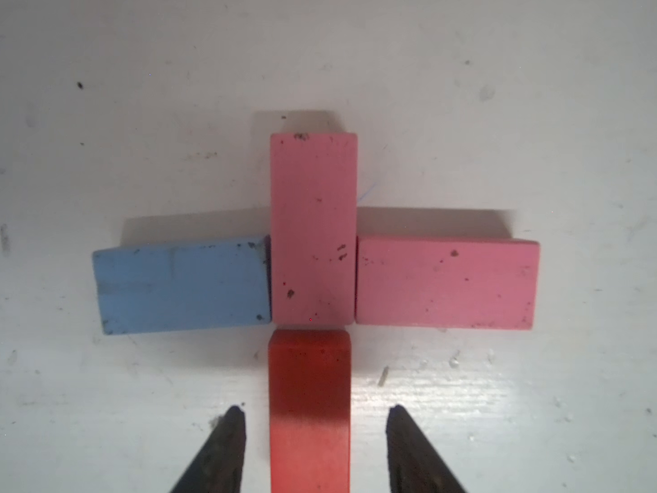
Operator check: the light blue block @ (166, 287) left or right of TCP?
left

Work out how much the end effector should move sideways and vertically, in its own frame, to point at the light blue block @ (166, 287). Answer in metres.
0.050 left, 0.030 up

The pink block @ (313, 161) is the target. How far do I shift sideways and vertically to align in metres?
0.000 right, 0.067 up

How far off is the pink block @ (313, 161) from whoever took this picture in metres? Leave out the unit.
0.097

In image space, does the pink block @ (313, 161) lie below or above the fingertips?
above

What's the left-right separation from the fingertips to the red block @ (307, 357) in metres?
0.002 left

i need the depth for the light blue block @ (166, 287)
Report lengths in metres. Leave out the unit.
0.104

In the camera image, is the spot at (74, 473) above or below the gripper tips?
below

